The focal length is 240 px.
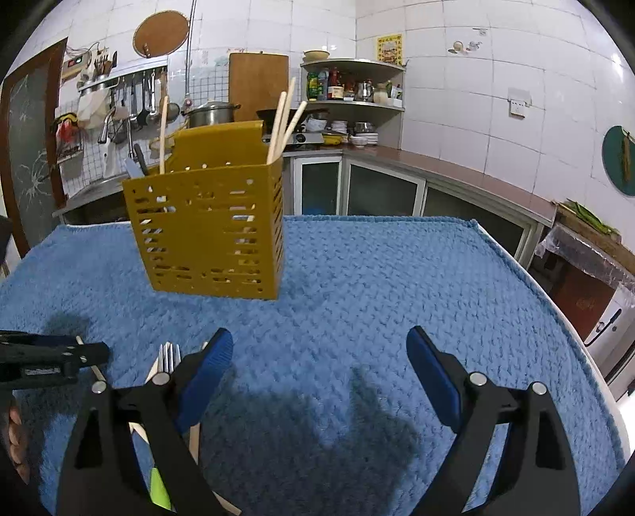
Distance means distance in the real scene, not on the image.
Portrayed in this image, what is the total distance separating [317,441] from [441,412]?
94 millimetres

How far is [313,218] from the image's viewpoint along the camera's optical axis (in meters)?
0.403

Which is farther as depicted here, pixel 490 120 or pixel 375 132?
pixel 375 132

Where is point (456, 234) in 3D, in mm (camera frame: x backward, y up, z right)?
(-382, 47, 243)

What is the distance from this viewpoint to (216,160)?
0.236 metres

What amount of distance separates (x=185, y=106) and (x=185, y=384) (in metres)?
1.586

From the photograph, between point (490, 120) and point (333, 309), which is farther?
point (490, 120)

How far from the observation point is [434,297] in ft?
0.809

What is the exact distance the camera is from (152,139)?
108.2cm

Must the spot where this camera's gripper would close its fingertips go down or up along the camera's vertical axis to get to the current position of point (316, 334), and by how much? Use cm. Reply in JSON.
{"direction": "down", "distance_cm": 2.6}

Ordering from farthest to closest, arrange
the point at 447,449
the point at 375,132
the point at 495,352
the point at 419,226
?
the point at 375,132
the point at 419,226
the point at 495,352
the point at 447,449

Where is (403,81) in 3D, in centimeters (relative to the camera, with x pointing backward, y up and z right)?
(-131.3, 126.5, 60.0)

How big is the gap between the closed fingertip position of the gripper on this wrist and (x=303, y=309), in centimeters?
10.0

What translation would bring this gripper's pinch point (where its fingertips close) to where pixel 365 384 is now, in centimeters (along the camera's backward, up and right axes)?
(-3.2, -5.4, 3.4)

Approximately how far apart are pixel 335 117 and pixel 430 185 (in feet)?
3.851

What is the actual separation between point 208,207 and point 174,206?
0.035 meters

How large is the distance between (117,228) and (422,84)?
178.3 cm

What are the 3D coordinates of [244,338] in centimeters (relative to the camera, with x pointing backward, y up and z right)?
(-19.3, -6.6, -6.2)

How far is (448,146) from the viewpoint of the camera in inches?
49.88

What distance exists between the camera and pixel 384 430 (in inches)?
5.08

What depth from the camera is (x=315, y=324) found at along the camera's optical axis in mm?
213

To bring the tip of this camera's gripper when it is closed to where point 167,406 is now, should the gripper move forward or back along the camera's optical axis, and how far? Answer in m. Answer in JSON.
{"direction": "back", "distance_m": 0.072}

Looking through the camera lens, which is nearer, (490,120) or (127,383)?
(127,383)

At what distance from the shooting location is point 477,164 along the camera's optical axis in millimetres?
1145

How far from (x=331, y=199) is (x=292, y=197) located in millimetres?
264

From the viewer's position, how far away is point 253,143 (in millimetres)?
229

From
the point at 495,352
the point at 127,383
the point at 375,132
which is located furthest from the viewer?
the point at 375,132
